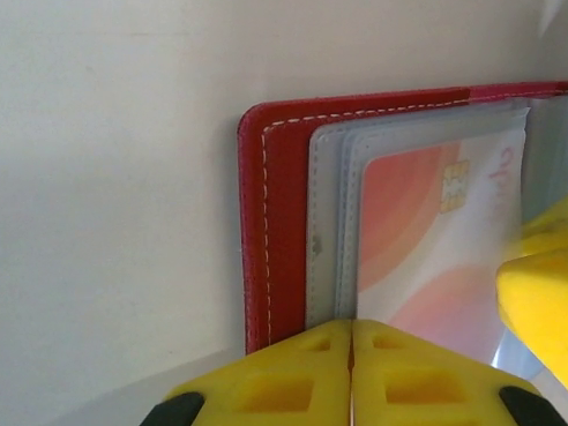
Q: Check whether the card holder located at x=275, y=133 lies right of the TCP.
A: nope
